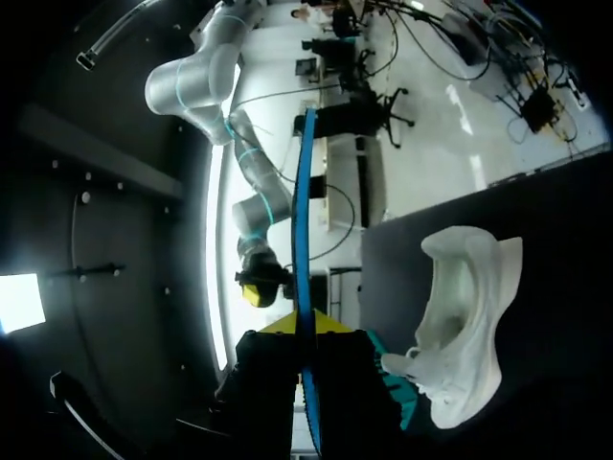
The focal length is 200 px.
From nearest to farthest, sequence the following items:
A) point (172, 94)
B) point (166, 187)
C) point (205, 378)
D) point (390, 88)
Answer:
point (172, 94)
point (390, 88)
point (166, 187)
point (205, 378)

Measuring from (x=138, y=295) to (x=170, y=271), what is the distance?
2.820 feet

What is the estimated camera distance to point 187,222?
2948mm

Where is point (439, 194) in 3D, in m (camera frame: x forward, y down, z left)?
(1.285, -0.314, -1.005)

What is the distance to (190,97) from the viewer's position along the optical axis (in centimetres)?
26.2

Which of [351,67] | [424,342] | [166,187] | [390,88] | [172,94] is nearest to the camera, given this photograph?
[424,342]

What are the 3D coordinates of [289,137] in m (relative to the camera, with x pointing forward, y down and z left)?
(3.227, -1.701, 0.305)

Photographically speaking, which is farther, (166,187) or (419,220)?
(166,187)

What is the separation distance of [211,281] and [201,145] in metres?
2.327

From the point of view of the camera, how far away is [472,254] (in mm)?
139

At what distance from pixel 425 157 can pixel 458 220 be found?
1524 mm

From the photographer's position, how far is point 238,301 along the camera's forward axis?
3183 millimetres

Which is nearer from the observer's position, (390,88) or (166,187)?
(390,88)

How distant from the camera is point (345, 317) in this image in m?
3.124

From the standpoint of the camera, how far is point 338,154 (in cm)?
321.2

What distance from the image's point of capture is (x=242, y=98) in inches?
130.36

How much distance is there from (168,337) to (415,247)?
11.696ft

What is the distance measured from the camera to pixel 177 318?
2733 mm

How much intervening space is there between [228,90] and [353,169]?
10.406 ft

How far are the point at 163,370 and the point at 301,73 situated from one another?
5830 mm

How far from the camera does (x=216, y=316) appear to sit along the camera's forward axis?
2.776 metres

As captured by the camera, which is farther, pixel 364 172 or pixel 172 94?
pixel 364 172

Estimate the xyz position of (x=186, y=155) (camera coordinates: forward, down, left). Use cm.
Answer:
(295.7, -142.6, 216.6)
